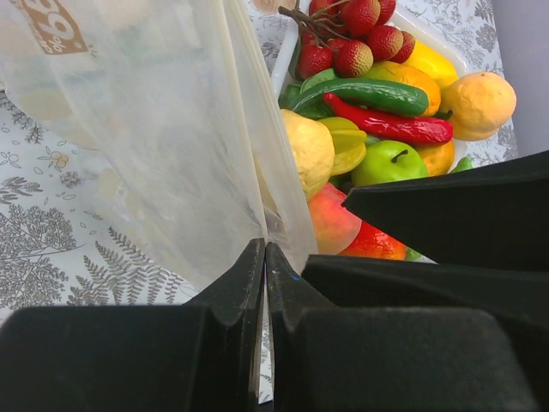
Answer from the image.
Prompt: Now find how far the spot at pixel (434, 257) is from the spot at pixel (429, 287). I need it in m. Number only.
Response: 0.062

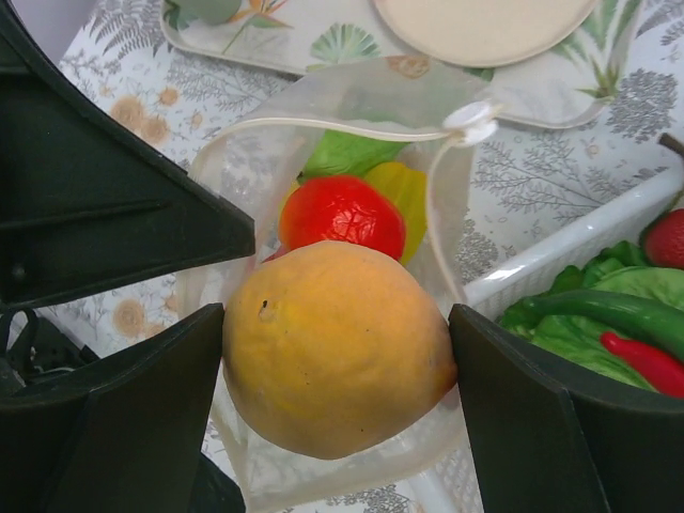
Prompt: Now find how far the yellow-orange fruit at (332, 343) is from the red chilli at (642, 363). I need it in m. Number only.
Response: 0.211

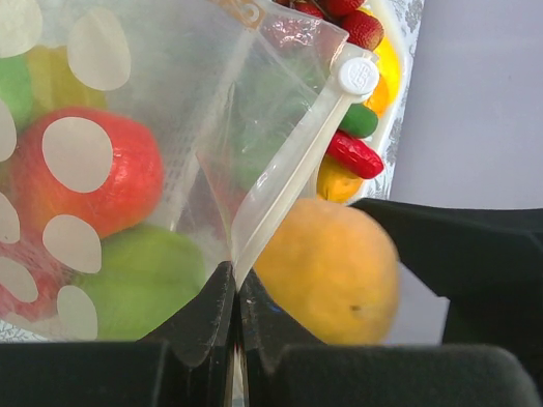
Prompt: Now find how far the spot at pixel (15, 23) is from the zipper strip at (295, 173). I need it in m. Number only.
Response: 0.122

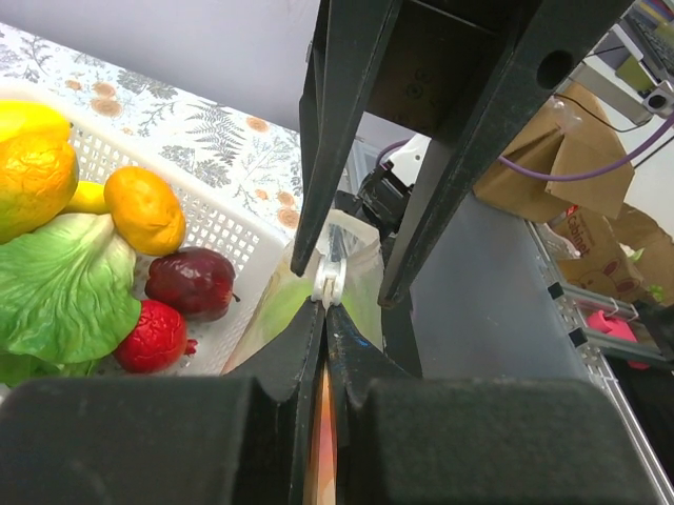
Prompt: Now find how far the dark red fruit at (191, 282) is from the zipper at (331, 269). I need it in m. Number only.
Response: 0.286

